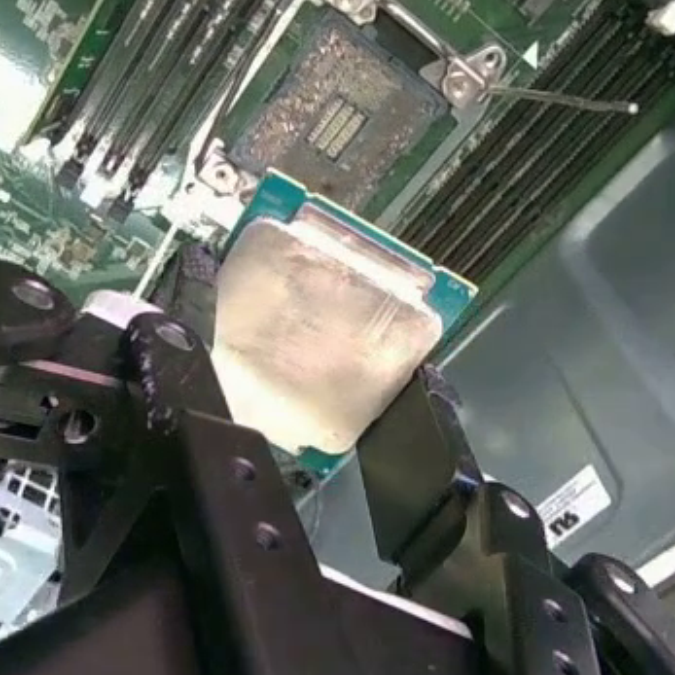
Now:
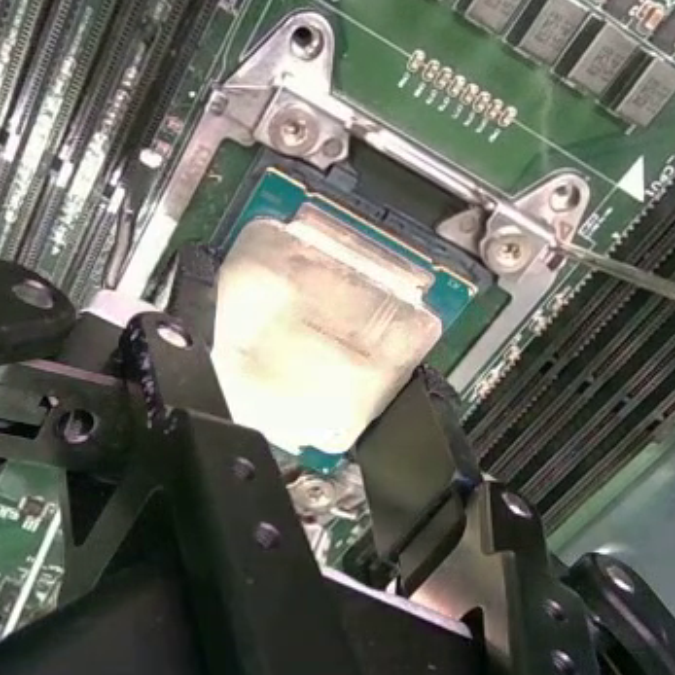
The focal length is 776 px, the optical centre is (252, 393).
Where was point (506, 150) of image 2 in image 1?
[462, 27]
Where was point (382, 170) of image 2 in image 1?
[392, 31]
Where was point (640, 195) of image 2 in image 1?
[535, 65]
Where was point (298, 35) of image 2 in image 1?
out of view
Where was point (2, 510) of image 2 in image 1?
[115, 251]
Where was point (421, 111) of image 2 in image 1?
out of view
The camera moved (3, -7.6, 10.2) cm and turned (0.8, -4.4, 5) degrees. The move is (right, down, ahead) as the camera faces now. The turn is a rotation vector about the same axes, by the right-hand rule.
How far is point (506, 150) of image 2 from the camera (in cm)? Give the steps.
Same point in image 1: (462, 27)
Lens distortion: small
With the camera's turn undone = (462, 27) rotated by (-0.8, 4.4, -5) degrees = (493, 12)
Disparity in y = 12 - 150 = -138 px
Pixels from centre = 12 - 393 = -381 px
Depth = (focal length * move down - pixels from centre * move ahead) / disparity = (776 * (-7.6) - (-381) * 10.2) / (-138) = (-5897.6 - (-3886.2)) / (-138) = -2011.4 / (-138) = 14.6 cm
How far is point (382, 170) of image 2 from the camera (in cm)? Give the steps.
Same point in image 1: (392, 31)
Lens distortion: small
With the camera's turn undone = (392, 31) rotated by (-0.8, 4.4, -5) degrees = (421, 25)
Disparity in y = 25 - 170 = -145 px
Pixels from centre = 25 - 393 = -368 px
Depth = (focal length * move down - pixels from centre * move ahead) / disparity = (776 * (-7.6) - (-368) * 10.2) / (-145) = (-5897.6 - (-3753.6)) / (-145) = -2144 / (-145) = 14.8 cm
